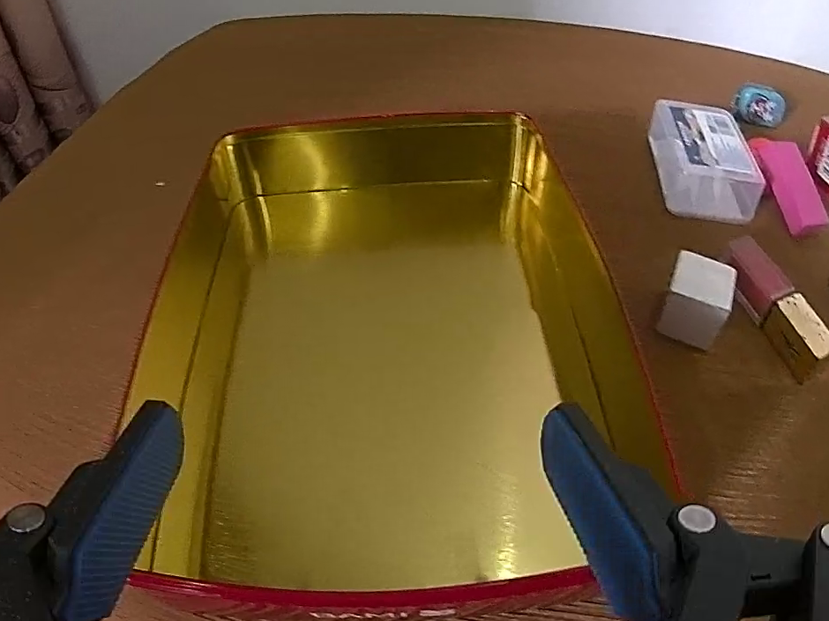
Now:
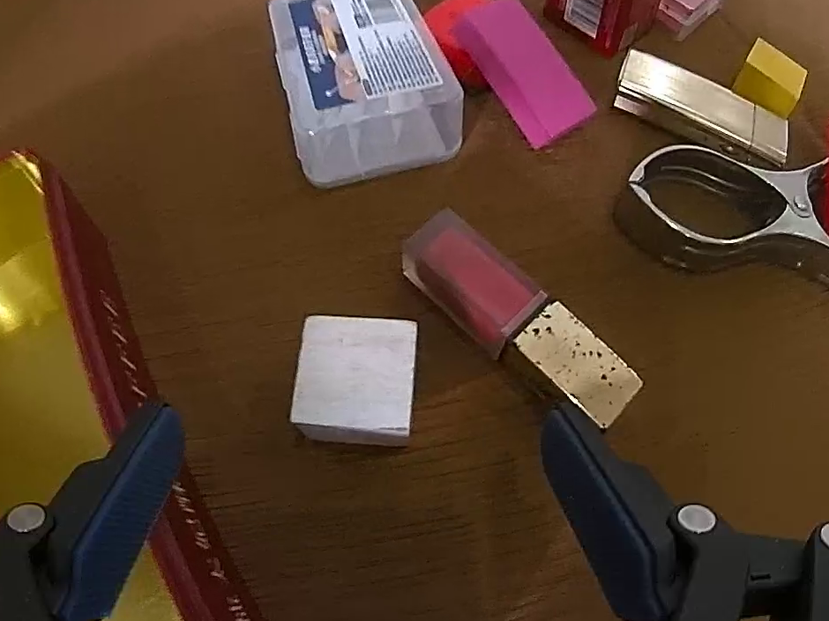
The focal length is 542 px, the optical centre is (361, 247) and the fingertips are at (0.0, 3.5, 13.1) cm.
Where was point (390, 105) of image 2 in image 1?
[727, 175]
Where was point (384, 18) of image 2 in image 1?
[724, 132]
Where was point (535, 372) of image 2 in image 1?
[784, 322]
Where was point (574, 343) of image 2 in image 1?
[807, 314]
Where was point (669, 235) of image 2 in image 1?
out of view
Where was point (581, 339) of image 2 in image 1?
[810, 313]
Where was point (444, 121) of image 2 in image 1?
[745, 201]
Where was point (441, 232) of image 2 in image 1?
[744, 245]
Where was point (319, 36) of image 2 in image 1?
[689, 128]
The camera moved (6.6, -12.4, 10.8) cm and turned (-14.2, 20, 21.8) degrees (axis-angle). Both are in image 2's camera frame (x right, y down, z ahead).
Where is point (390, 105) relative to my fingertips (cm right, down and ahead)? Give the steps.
In image 1: (727, 175)
Lens distortion: too large to triangulate
Estimated depth ~ 18.8 cm
Right of the camera ~ 1.0 cm
Down from the camera ~ -5.1 cm
From the fingertips = (right, down, depth) - fingertips = (1.0, -5.1, 18.8) - (0.0, 3.5, 13.1) = (1.0, -8.6, 5.7) cm
Is that point where the fingertips would close? no
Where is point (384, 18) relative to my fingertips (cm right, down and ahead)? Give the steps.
In image 1: (724, 132)
Lens distortion: too large to triangulate
Estimated depth ~ 21.0 cm
Right of the camera ~ 0.9 cm
Down from the camera ~ -9.5 cm
From the fingertips = (right, down, depth) - fingertips = (0.9, -9.5, 21.0) - (0.0, 3.5, 13.1) = (0.9, -13.0, 7.9) cm
Is that point where the fingertips would close? no
